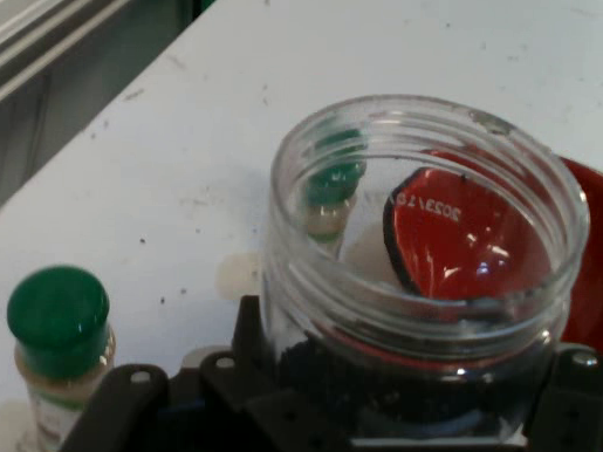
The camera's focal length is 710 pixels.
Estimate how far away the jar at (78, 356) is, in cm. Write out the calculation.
Physical size ≈ 3.6 cm
Edges: (18, 367), (114, 350)
Size in the image = √((114 - 18)² + (367 - 350)²) = 97 px
Depth = focal length × physical size / size in the image = 710 × 3.6 / 97 = 26.4 cm
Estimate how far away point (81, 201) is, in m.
0.452
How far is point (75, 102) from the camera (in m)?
0.902
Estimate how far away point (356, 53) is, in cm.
59.7
